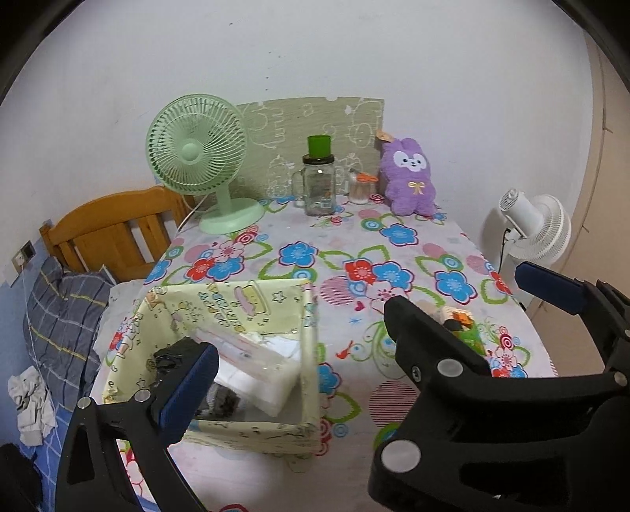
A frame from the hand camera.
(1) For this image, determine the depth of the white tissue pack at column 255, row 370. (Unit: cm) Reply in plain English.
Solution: The distance between the lens and the white tissue pack at column 255, row 370 is 21.4 cm.
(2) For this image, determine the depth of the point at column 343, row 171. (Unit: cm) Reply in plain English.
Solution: The distance between the lens and the point at column 343, row 171 is 64.0 cm.
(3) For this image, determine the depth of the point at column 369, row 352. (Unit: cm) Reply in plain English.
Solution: The distance between the lens and the point at column 369, row 352 is 28.8 cm.
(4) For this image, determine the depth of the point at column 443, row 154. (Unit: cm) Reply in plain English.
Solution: The distance between the lens and the point at column 443, row 154 is 59.7 cm.
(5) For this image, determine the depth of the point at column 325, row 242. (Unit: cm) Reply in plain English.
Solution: The distance between the lens and the point at column 325, row 242 is 47.9 cm.
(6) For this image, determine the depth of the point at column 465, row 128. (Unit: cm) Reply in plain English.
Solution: The distance between the lens and the point at column 465, row 128 is 53.6 cm.
